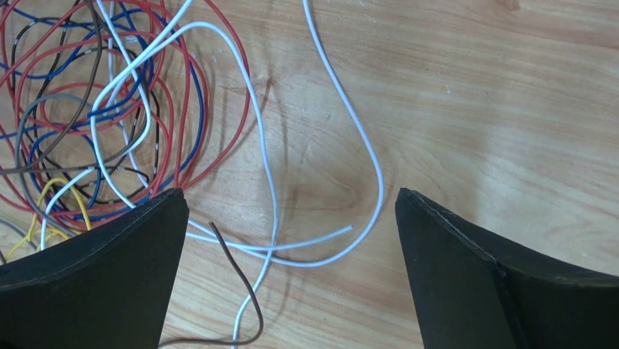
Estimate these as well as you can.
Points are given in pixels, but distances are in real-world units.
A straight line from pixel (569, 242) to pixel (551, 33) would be 8.4 cm long.
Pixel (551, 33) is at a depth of 15.9 cm.
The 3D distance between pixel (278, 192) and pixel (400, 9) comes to 9.8 cm.
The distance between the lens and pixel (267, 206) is 19.5 cm.
